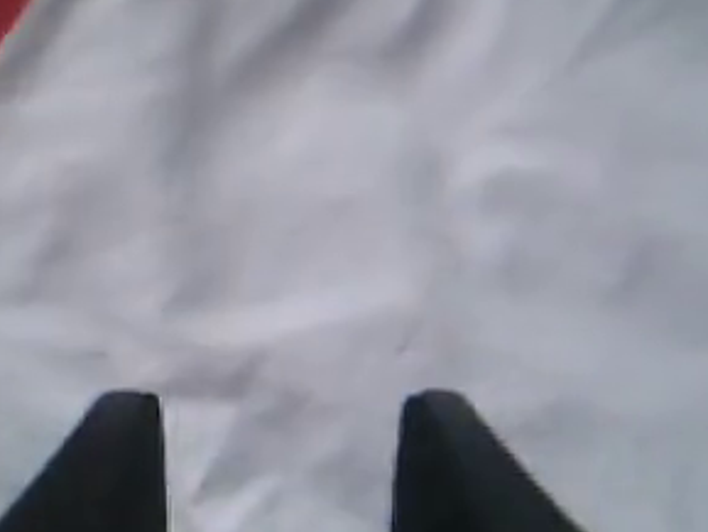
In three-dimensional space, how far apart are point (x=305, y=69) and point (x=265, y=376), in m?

approx. 0.061 m

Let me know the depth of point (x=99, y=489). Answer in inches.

approx. 3.8 in

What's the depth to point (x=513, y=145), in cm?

approx. 21.3 cm

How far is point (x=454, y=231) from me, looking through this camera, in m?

approx. 0.220 m

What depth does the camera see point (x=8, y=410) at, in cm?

approx. 26.8 cm

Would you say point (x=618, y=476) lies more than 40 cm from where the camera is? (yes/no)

no

